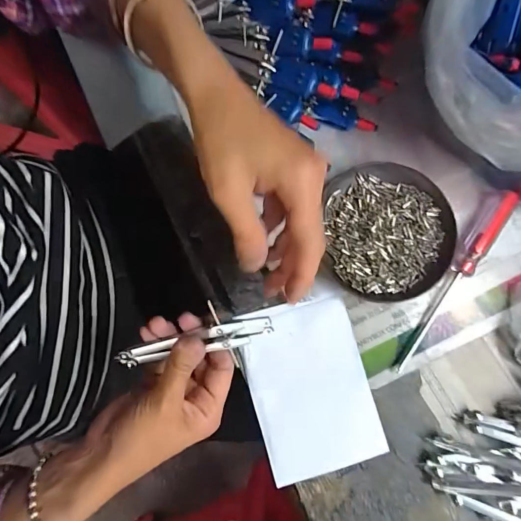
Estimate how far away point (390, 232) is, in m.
0.32
